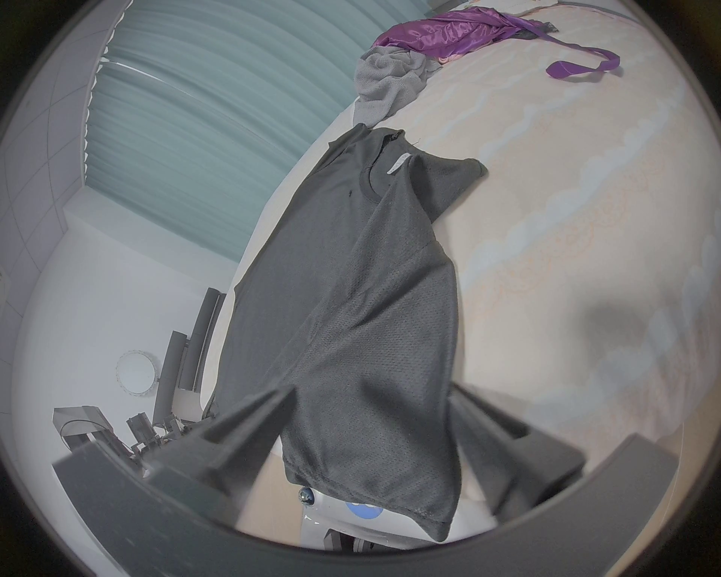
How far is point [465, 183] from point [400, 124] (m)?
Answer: 0.209 meters.
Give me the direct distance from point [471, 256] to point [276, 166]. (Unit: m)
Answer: 1.855 meters.
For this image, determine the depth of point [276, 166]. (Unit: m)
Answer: 1.433 meters.
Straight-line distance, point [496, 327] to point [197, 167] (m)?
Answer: 2.283 meters.
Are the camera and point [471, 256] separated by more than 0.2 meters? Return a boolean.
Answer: False
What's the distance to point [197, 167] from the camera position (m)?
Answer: 1.284 meters.
